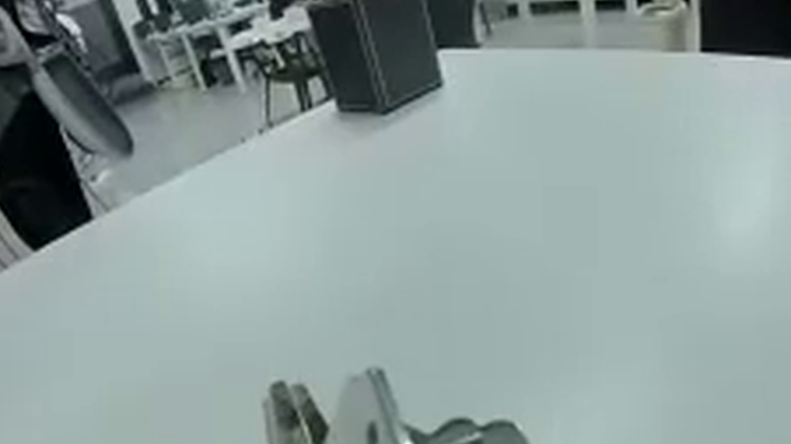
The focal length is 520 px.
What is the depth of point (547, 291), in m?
0.239
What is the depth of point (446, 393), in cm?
20.3
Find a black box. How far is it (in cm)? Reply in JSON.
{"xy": [376, 50], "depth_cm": 48.8}
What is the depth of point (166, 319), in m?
0.300
